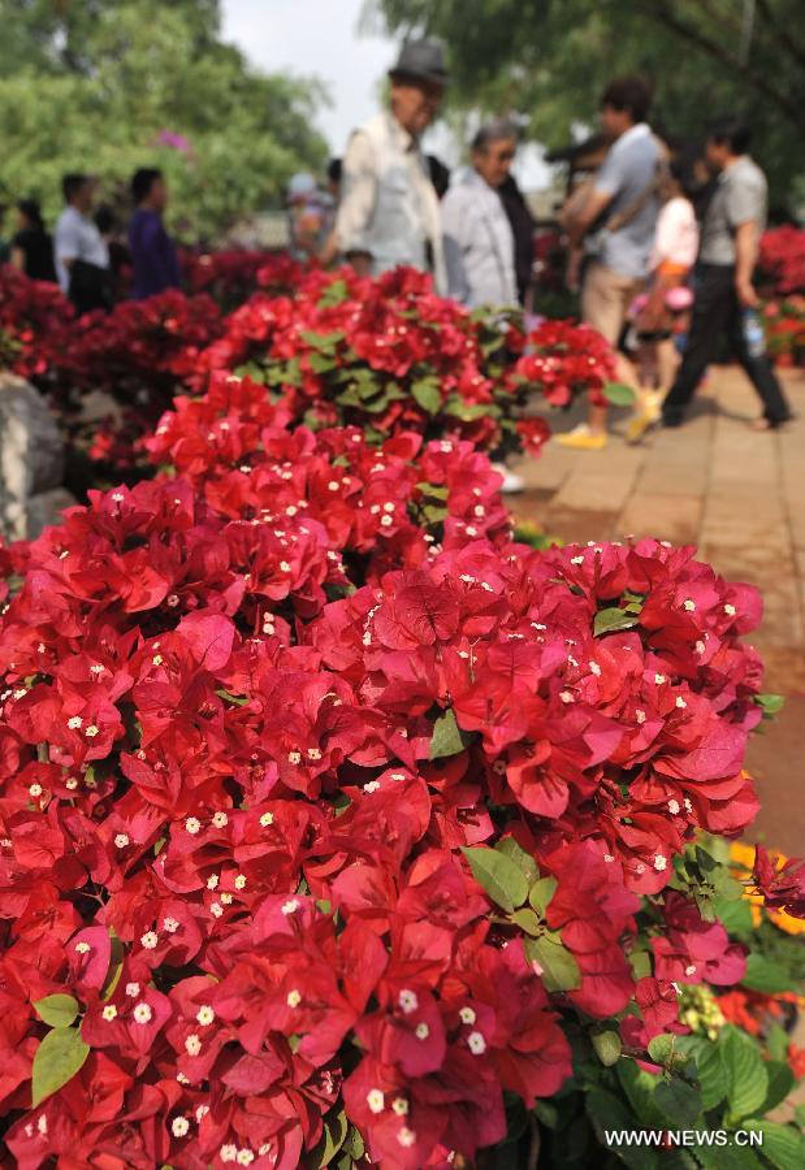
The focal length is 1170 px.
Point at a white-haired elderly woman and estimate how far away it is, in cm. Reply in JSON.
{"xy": [481, 222], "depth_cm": 480.1}
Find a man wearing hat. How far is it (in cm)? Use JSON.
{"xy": [395, 176], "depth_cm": 420.3}
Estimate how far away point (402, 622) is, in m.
2.093
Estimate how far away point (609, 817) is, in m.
2.072
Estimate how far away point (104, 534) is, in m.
2.294
